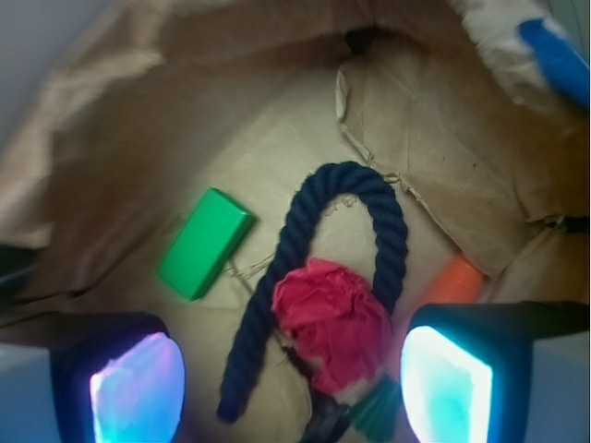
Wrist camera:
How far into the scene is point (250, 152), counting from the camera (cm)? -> ~19.5 cm
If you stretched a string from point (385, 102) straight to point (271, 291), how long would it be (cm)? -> ~13.2 cm
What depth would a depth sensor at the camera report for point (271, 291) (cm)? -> ~16.4 cm
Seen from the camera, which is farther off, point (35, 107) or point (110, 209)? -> Point (110, 209)
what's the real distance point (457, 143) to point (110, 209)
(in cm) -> ~21.3 cm
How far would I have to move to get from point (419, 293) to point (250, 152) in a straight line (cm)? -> ~13.2 cm
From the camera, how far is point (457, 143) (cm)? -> ~18.0 cm
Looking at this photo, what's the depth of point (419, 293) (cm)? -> ~16.9 cm
